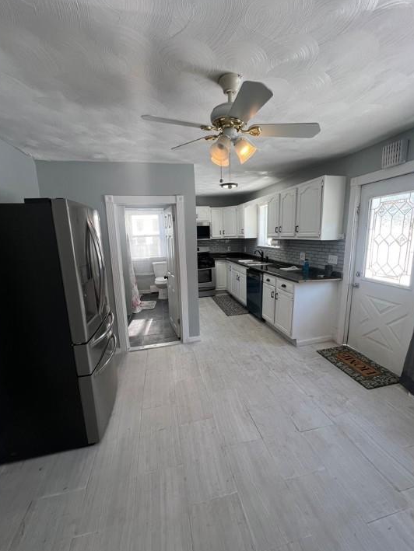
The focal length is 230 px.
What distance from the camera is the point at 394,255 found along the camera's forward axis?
7.74 ft

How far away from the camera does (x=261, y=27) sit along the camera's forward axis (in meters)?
1.02

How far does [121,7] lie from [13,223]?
1.25 metres

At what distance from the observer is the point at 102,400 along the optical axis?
1.82 m

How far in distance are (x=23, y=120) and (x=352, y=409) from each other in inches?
142

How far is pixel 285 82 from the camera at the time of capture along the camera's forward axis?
142 cm

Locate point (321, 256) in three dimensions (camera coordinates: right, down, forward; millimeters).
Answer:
(1732, -290, 3409)

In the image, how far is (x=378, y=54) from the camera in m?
1.18

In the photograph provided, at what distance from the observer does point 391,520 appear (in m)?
1.21

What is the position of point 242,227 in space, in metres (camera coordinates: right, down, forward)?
(0.84, -1.13, 5.34)

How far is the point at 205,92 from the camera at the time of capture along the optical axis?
1.48 m

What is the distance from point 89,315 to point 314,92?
2184mm

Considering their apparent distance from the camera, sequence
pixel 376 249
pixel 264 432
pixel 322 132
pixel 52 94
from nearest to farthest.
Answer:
pixel 52 94 → pixel 264 432 → pixel 322 132 → pixel 376 249

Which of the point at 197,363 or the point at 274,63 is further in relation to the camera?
the point at 197,363

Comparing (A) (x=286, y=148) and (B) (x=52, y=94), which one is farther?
(A) (x=286, y=148)

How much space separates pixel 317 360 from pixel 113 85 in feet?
10.5

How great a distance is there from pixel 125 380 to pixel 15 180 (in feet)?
7.77

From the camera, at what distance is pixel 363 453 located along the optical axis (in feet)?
5.17

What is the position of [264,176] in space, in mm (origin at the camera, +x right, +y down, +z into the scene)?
(1002, -1703, 3894)

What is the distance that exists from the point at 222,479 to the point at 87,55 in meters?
2.54

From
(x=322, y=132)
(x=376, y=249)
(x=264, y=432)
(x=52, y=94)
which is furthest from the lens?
(x=376, y=249)

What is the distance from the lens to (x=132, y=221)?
5.63 metres

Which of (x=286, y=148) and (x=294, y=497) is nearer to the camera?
(x=294, y=497)
